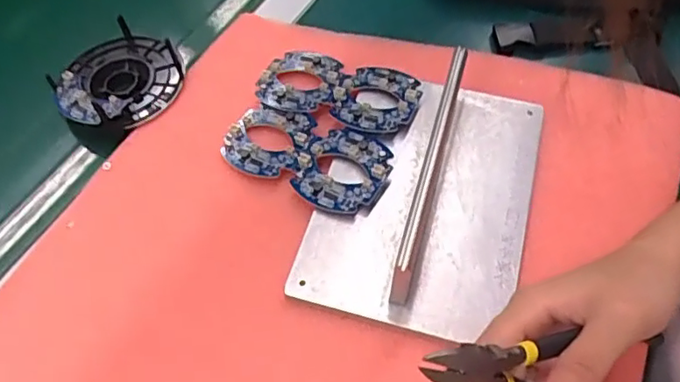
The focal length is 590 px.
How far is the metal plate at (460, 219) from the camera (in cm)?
41.1
